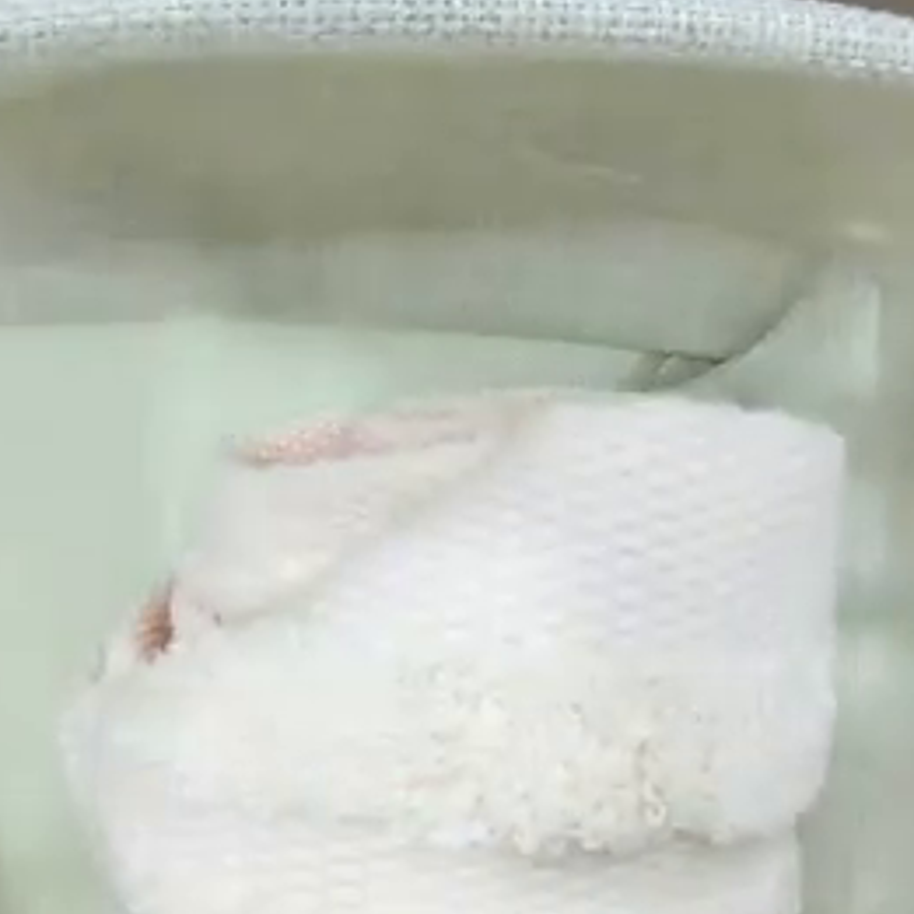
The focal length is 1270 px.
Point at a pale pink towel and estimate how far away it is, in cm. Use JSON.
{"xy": [464, 782], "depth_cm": 9.0}
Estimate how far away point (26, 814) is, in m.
0.215
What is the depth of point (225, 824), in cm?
9.6
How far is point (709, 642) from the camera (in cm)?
9.4
